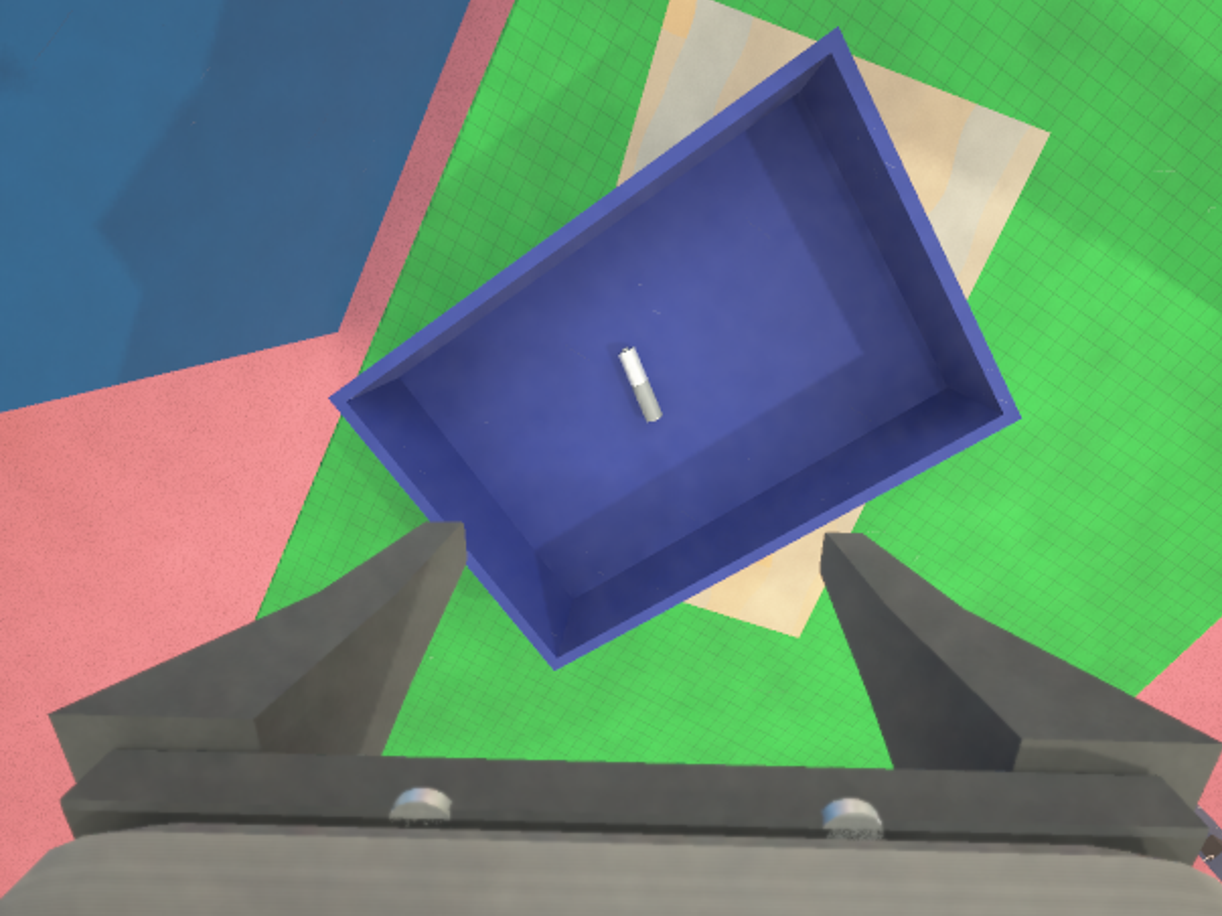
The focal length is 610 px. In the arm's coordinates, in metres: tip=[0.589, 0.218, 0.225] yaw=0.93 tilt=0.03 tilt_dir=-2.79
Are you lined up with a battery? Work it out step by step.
Battery: at (639, 384)
Spot straight below the gripper: (661, 345)
Gap right in the picture ~ -0.012 m
Gap up in the picture ~ -0.020 m
Picture right, in the arm's axes = (cos(yaw), sin(yaw)) = (cos(0.93), sin(0.93)) = (0.598, 0.802)
Picture up, in the arm's axes = (-sin(yaw), cos(yaw)) = (-0.802, 0.598)
Move = gap right * picture right + gap up * picture up = -0.012 * (0.598, 0.802) + (-0.020) * (-0.802, 0.598) = (0.009, -0.022) m
Target = tip + move = (0.589, 0.218) + (0.009, -0.022) = (0.598, 0.196) m
Length of the move = sqrt(0.009**2 + (-0.022)**2) = 0.024 m
Lined up (within 0.02 m)? 0.024 >= 0.02, so no
